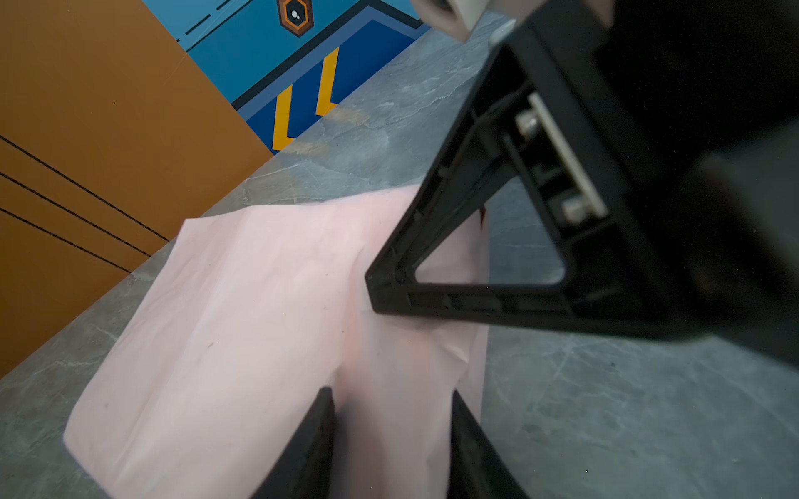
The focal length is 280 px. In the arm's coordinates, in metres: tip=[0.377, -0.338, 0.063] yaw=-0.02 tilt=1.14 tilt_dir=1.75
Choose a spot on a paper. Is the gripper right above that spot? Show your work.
Paper: at (256, 324)
Where the gripper would land: (387, 406)
Offset right in the picture ≈ -0.063 m
Offset up in the picture ≈ 0.035 m
Picture right, in the arm's axes = (cos(yaw), sin(yaw)) = (cos(-0.02), sin(-0.02)) = (1.000, -0.020)
Picture up, in the arm's axes = (-sin(yaw), cos(yaw)) = (0.020, 1.000)
Move = offset right × picture right + offset up × picture up = -0.063 × (1.000, -0.020) + 0.035 × (0.020, 1.000) = (-0.062, 0.036) m
New position = tip + move = (0.377, -0.338) + (-0.062, 0.036) = (0.315, -0.302) m
Length of the move = √((-0.062)² + 0.036²) = 0.072 m
Lined up (within 0.02 m)? 0.072 ≥ 0.02, so no
